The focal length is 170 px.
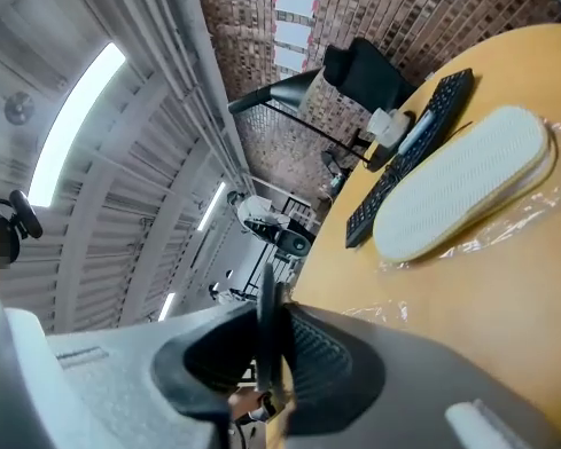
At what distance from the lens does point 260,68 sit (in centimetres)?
146.3

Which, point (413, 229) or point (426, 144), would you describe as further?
point (426, 144)

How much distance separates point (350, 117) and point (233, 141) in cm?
275.6

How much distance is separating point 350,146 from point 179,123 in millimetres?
2657

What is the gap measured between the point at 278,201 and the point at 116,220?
4.25 meters

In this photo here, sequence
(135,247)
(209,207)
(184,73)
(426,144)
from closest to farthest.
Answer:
(426,144) → (184,73) → (135,247) → (209,207)

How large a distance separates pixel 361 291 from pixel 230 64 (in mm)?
2452

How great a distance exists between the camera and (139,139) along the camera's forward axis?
175.1 cm

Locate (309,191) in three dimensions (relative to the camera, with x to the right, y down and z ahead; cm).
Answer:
(76.3, -86.2, 450.2)

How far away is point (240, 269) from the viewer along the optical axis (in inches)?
196.50

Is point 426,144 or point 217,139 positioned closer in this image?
point 426,144

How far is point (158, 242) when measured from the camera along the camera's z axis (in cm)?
278.9

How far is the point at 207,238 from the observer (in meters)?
4.84

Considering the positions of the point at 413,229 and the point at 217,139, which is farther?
the point at 217,139

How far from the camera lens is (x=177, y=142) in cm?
249.4

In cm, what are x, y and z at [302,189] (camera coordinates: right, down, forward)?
(59.2, -94.1, 458.9)

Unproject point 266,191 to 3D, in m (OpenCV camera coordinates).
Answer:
(-0.434, -1.042, 5.424)

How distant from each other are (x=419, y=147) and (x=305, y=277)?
1.982 ft

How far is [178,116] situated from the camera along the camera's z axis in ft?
7.20

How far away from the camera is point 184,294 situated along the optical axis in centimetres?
472.5

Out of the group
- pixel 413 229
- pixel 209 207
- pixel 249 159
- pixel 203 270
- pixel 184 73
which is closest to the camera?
pixel 413 229

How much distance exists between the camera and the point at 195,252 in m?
4.62

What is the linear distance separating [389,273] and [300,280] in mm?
556
